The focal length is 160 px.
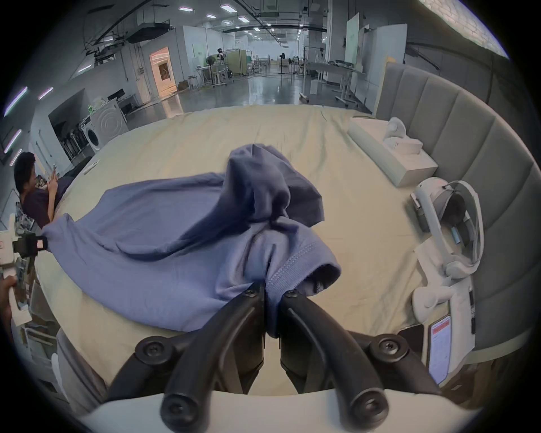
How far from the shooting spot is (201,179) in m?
0.33

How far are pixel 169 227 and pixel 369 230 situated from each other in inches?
15.16

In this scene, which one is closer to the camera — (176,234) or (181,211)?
(176,234)

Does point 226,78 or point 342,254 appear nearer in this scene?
point 342,254

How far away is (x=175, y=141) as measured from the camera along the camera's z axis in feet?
1.65

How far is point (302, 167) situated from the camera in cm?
37.1

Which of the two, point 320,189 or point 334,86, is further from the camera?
point 334,86

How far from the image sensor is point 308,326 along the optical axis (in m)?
0.06

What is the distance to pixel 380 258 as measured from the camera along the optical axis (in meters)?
0.24

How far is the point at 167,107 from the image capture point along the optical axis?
3077 mm

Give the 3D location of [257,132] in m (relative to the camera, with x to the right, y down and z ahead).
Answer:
(-0.041, -0.281, 0.490)

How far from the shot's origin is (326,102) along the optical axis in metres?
2.36

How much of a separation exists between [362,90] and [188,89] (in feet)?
18.81

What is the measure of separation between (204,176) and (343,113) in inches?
29.24

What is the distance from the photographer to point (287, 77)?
4.16m

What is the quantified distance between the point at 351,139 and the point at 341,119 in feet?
0.71

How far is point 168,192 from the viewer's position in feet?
1.07

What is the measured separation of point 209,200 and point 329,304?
11.33 inches

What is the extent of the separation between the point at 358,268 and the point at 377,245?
0.07 meters

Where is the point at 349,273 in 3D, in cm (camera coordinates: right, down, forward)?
(12.6, 9.0, 22.7)

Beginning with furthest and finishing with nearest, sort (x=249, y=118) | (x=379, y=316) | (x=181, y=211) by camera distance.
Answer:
(x=249, y=118) > (x=181, y=211) > (x=379, y=316)

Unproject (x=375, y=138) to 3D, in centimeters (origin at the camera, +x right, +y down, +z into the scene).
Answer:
(30.9, -22.9, 37.0)

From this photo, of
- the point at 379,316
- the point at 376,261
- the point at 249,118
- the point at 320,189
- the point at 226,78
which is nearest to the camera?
the point at 379,316
